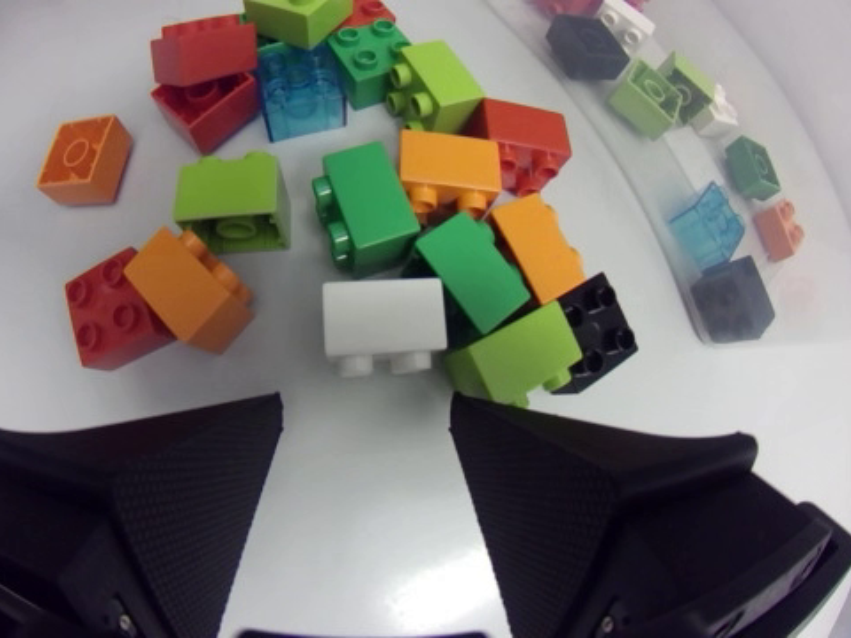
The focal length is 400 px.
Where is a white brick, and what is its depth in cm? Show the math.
Pixel: (387, 323)
Opposite edges: (326, 330), (446, 325)
Size in pixels = sqrt((446 - 326)**2 + (330 - 325)**2) = 120 px
Real size ~ 3.1 cm
Depth = focal length * real size / size in pixels = 400 * 3.1 / 120 = 10.3 cm
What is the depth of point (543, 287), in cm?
10.8
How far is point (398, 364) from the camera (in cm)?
10.6
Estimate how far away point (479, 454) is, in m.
0.092
